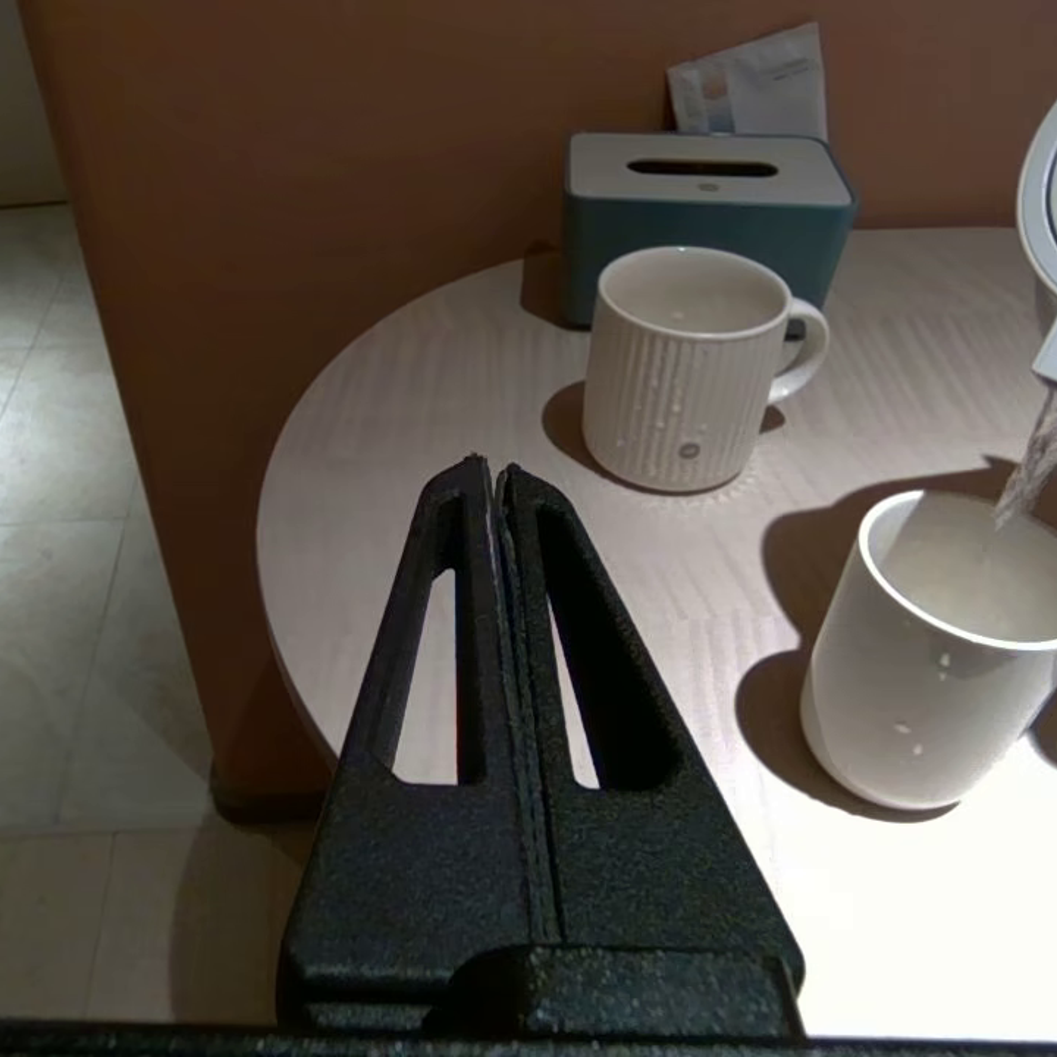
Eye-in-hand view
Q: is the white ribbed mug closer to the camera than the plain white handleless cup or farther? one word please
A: Farther.
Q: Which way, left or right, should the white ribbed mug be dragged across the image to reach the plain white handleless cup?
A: Right.
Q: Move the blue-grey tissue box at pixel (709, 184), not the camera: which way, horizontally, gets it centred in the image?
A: Left.
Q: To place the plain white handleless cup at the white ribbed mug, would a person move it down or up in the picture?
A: Up.
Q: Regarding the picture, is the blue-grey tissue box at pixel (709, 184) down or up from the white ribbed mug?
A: Up.
